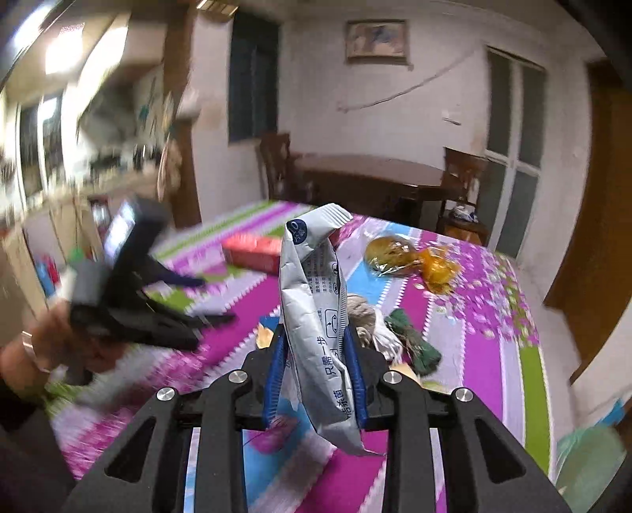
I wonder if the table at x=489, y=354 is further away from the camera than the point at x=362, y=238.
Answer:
No
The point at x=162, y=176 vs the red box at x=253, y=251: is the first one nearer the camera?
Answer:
No
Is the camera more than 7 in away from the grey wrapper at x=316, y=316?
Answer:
No
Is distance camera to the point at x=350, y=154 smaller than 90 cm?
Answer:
No
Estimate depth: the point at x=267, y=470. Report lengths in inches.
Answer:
5.8 in or so.
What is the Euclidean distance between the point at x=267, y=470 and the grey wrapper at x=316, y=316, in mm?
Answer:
It's about 158 mm.
